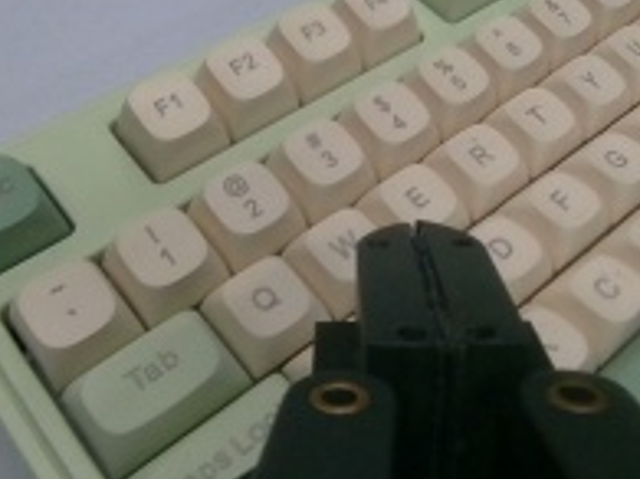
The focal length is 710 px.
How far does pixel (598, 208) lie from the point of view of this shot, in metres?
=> About 0.144 m.
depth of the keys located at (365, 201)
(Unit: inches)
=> The camera is 5.6 in from the keys located at (365, 201).
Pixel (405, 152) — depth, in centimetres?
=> 15.0 cm from the camera.
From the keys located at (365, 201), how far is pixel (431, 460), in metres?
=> About 0.075 m, straight-line.
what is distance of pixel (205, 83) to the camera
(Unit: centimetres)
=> Looks like 15.2 cm.
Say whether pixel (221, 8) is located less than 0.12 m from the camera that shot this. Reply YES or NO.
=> NO.
